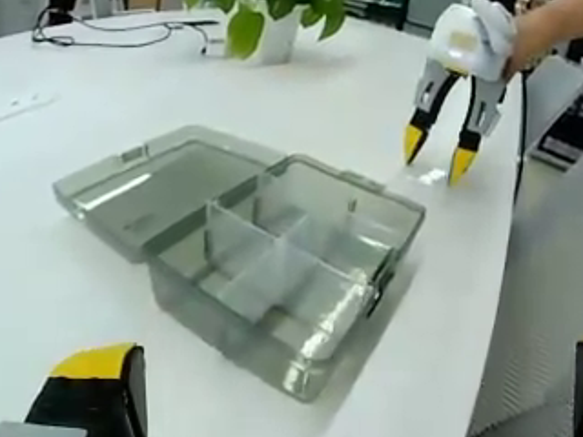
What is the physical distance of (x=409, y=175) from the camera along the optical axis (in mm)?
417

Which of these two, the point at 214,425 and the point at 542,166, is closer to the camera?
the point at 214,425

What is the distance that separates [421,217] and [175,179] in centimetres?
19.1

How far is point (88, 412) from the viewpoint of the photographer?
0.075 m

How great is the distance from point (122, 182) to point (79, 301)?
0.103 m

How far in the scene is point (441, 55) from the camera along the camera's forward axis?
30.4 cm

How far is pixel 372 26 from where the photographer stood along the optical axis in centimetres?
164.7

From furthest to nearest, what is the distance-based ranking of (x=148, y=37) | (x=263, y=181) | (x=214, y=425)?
1. (x=148, y=37)
2. (x=263, y=181)
3. (x=214, y=425)

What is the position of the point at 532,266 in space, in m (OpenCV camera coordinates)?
(0.206, 0.047, 0.284)

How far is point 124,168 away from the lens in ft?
0.975

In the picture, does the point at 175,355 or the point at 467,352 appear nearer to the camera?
the point at 175,355

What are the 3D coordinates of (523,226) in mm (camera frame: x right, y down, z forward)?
(237, 13, 345)

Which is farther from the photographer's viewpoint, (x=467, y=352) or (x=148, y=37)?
(x=148, y=37)

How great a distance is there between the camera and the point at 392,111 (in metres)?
0.594

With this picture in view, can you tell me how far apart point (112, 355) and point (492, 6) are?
35.3 centimetres

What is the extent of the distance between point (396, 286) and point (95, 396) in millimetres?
228

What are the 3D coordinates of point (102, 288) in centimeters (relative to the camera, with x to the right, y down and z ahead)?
(-12.5, 4.7, 22.9)

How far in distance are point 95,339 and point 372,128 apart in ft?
1.450

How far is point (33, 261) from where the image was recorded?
23.1cm

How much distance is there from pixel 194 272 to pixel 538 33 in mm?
398

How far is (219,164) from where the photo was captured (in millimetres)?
327

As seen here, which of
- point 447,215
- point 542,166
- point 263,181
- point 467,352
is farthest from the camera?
point 542,166

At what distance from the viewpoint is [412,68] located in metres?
0.948
